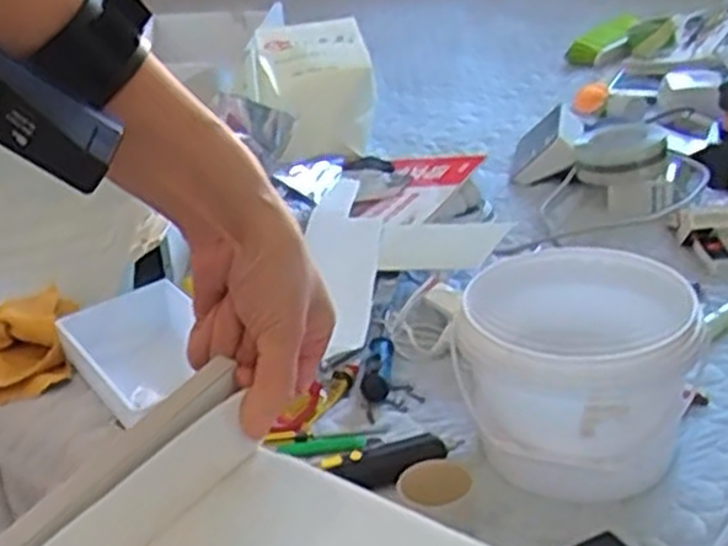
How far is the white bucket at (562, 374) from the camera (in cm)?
81.9
